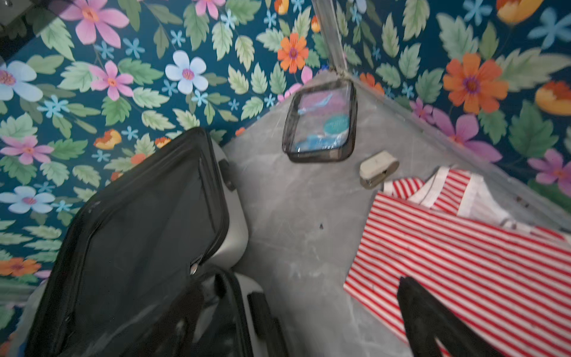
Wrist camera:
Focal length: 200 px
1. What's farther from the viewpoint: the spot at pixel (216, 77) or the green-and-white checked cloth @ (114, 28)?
not found
